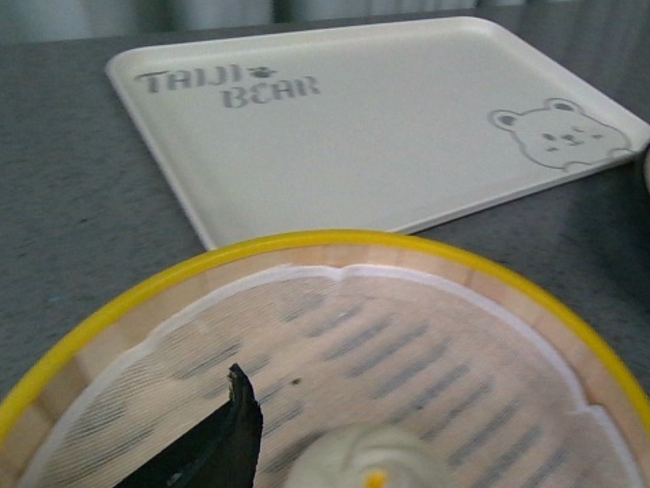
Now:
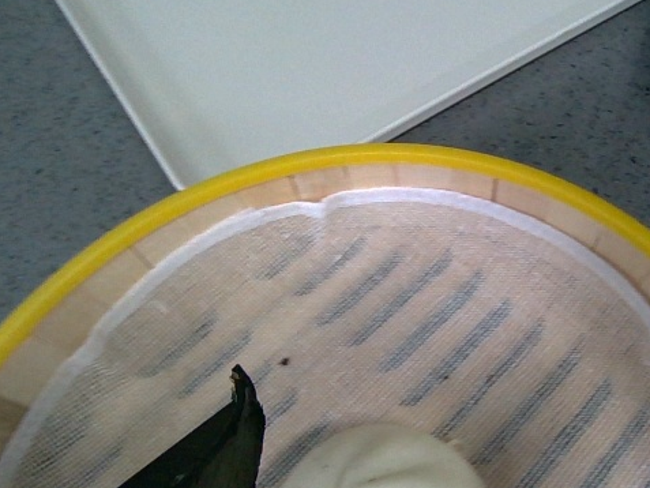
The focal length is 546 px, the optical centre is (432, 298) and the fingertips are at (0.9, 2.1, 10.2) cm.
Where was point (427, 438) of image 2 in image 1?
[412, 435]
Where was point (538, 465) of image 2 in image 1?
[484, 476]
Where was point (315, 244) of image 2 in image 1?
[326, 302]
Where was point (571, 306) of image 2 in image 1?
[514, 369]
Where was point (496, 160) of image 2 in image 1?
[473, 255]
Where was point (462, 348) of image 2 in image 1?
[433, 389]
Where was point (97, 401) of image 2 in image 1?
[138, 390]
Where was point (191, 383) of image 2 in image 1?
[217, 388]
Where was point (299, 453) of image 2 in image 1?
[300, 449]
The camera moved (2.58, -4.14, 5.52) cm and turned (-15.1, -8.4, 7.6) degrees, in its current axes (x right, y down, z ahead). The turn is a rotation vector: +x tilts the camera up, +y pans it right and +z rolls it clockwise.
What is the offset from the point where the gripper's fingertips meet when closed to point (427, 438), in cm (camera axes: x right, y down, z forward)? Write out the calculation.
In image 1: (412, 435)
Lens distortion: small
With the camera's turn undone = (412, 435) rotated by (15.1, 8.4, -7.6) degrees = (500, 285)
Shift in y = 285 - 438 = -153 px
Pixels from centre = 285 - 298 = -13 px
Depth = (focal length * move down - pixels from centre * move ahead) / shift = (546 * (-4.14) - (-13) * 5.52) / (-153) = (-2260.44 - (-71.76)) / (-153) = -2188.68 / (-153) = 14.3 cm
Right of the camera = (x - centre x) * depth / focal length = (427 - 432) * 14.3 / 546 = -0.1 cm
Down from the camera = (y - centre y) * depth / focal length = (438 - 298) * 14.3 / 546 = 3.7 cm
From the fingertips = (right, down, depth) - fingertips = (-0.1, 3.7, 14.3) - (0.9, 2.1, 10.2) = (-1.0, 1.6, 4.1) cm
Is that point where the fingertips would close? no
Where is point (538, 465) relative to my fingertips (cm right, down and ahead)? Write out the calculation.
In image 1: (484, 476)
Lens distortion: small
With the camera's turn undone = (484, 476) rotated by (15.1, 8.4, -7.6) degrees = (576, 316)
Shift in y = 316 - 465 = -149 px
Pixels from centre = 316 - 298 = 18 px
Depth = (focal length * move down - pixels from centre * move ahead) / shift = (546 * (-4.14) - 18 * 5.52) / (-149) = (-2260.44 - 99.36) / (-149) = -2359.8 / (-149) = 15.8 cm
Right of the camera = (x - centre x) * depth / focal length = (538 - 432) * 15.8 / 546 = 3.1 cm
Down from the camera = (y - centre y) * depth / focal length = (465 - 298) * 15.8 / 546 = 4.8 cm
From the fingertips = (right, down, depth) - fingertips = (3.1, 4.8, 15.8) - (0.9, 2.1, 10.2) = (2.2, 2.7, 5.6) cm
Is that point where the fingertips would close? no
